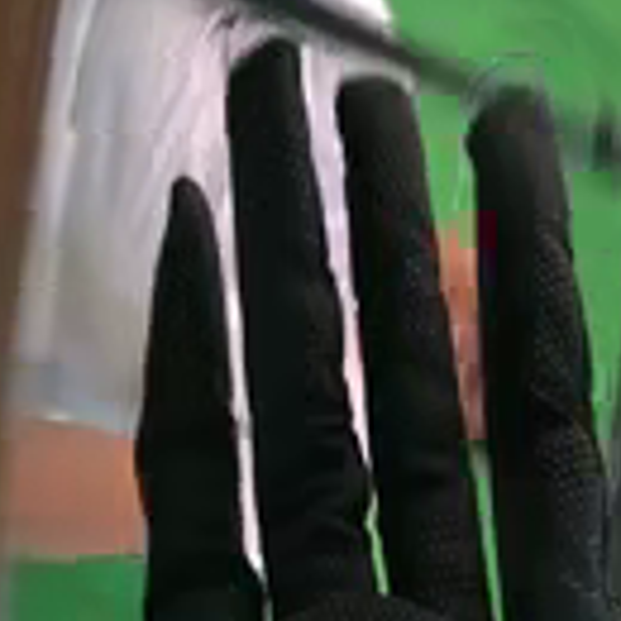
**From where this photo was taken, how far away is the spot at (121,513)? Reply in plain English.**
It's about 0.611 meters away.

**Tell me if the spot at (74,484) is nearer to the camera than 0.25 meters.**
No.

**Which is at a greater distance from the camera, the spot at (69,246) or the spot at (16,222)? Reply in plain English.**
The more distant is the spot at (69,246).

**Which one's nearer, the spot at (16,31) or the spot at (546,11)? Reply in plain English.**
It's the spot at (16,31).

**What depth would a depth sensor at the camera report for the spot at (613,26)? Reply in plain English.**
Its depth is about 1.396 meters.

